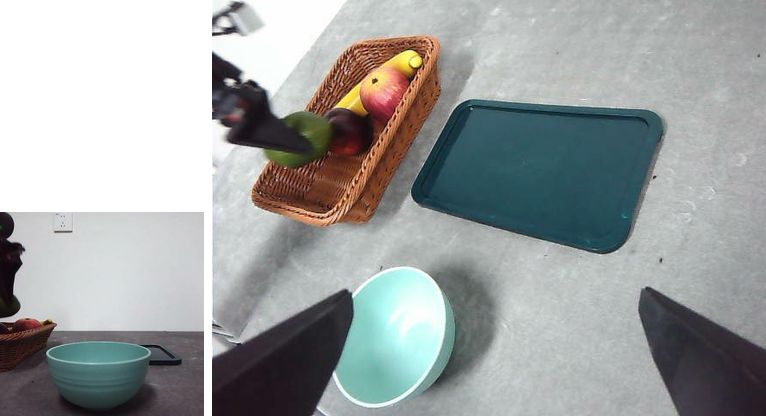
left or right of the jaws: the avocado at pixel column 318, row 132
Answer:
Left.
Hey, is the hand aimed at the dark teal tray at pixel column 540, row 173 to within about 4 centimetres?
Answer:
No.
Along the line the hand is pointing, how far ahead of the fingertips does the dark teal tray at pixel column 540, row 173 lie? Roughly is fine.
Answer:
About 31 centimetres.
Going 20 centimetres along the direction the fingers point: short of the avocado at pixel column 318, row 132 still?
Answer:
Yes.
